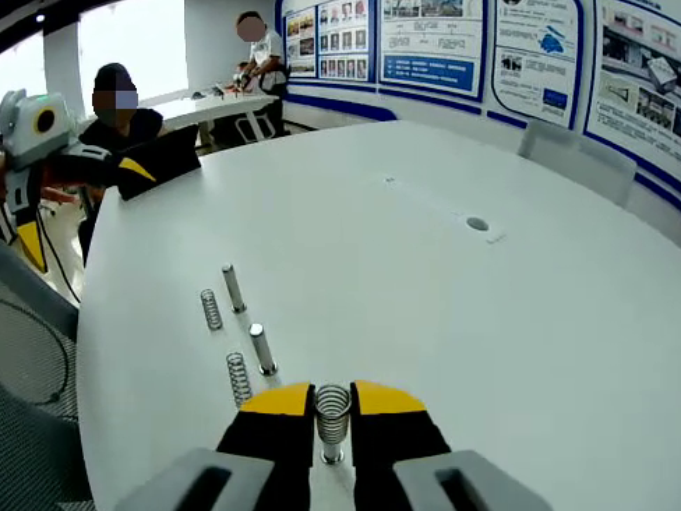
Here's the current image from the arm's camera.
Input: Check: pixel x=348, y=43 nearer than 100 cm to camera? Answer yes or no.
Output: No.
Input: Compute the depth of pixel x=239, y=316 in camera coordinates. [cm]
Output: 29.7 cm.
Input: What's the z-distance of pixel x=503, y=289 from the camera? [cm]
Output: 32.6 cm.
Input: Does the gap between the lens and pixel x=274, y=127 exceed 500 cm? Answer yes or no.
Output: No.
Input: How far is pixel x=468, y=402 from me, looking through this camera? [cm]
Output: 21.4 cm.
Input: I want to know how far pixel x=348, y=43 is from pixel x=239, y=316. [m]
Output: 3.435 m.
